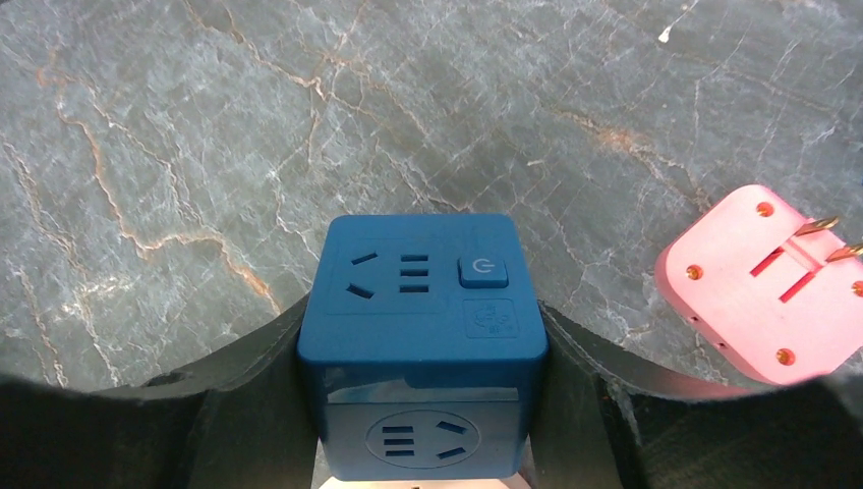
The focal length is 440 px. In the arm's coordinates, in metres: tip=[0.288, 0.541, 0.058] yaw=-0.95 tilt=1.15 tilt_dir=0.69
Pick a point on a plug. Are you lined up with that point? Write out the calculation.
Plug: pixel (759, 274)
Where the gripper would land if lowered vertically: (424, 295)
Gap right in the picture ≈ 0.120 m
Gap up in the picture ≈ 0.009 m
Picture right, in the arm's axes = (cos(yaw), sin(yaw)) = (cos(-0.95), sin(-0.95)) = (0.582, -0.813)
Picture up, in the arm's axes = (-sin(yaw), cos(yaw)) = (0.813, 0.582)
Move = gap right × picture right + gap up × picture up = 0.120 × (0.582, -0.813) + 0.009 × (0.813, 0.582) = (0.077, -0.092) m
New position = tip + move = (0.288, 0.541) + (0.077, -0.092) = (0.365, 0.449) m
Distance to move = √(0.077² + (-0.092)²) = 0.120 m
Lined up (within 0.02 m)? 0.120 ≥ 0.02, so no
